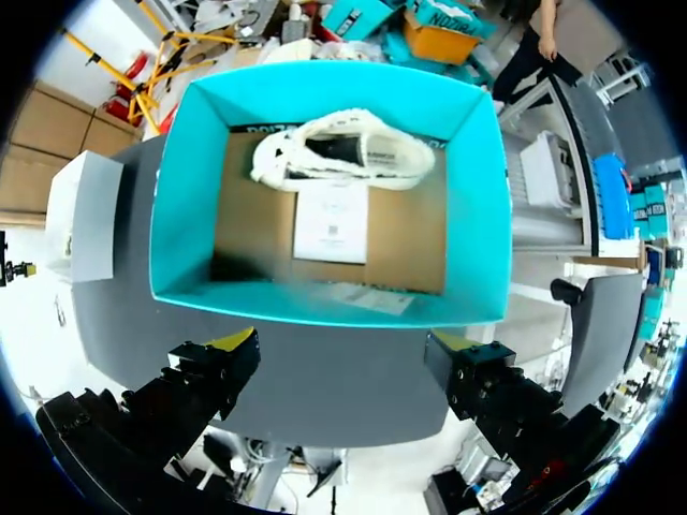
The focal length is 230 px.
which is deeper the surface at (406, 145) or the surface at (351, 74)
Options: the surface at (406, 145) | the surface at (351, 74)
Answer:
the surface at (406, 145)
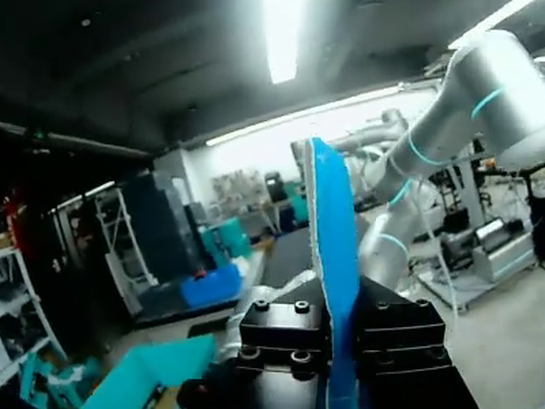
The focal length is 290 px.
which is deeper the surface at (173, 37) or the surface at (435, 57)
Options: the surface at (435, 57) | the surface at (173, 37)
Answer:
the surface at (435, 57)
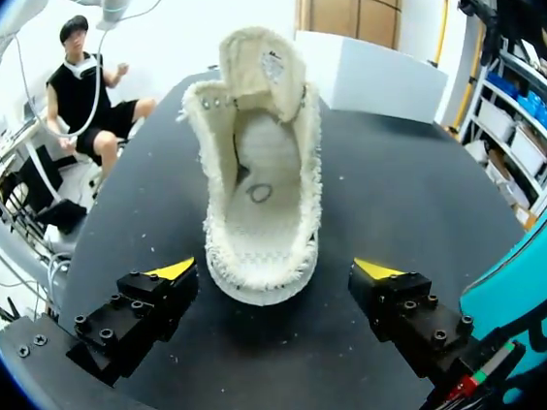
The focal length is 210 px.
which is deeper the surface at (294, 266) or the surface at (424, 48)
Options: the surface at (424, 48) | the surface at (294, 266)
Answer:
the surface at (424, 48)
